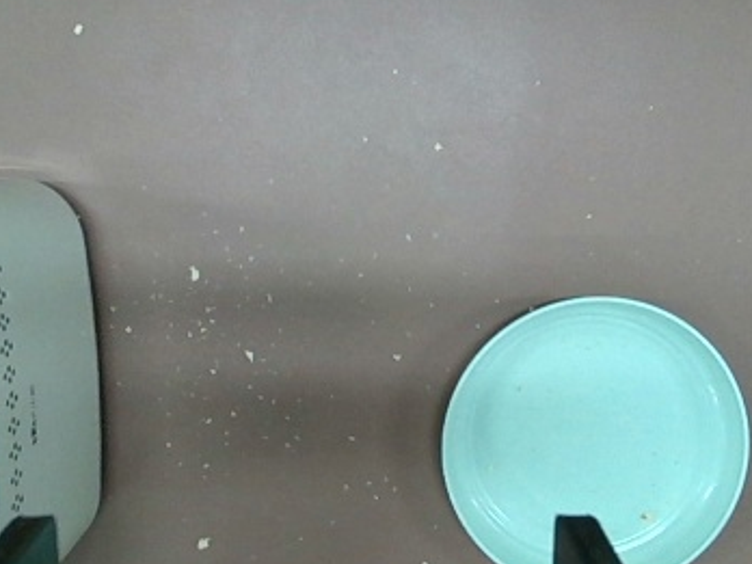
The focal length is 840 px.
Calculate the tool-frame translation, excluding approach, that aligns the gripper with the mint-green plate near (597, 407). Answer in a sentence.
The gripper should go 16.6 centimetres right and 9.8 centimetres down.
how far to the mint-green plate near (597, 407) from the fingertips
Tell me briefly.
Around 42.9 centimetres to the mint-green plate.
